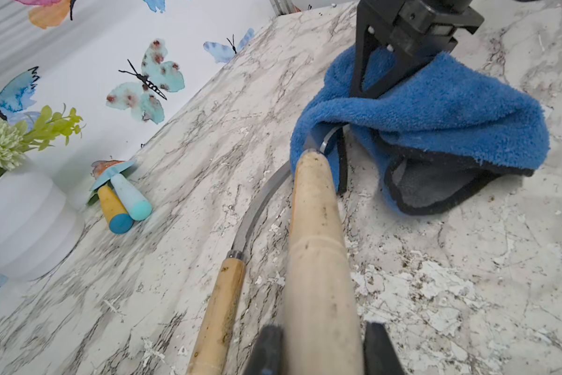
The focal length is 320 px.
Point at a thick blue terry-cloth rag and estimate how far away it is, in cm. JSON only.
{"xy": [452, 129], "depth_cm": 21.6}
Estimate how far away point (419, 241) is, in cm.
23.2
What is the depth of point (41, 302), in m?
0.360
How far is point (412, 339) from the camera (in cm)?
19.2
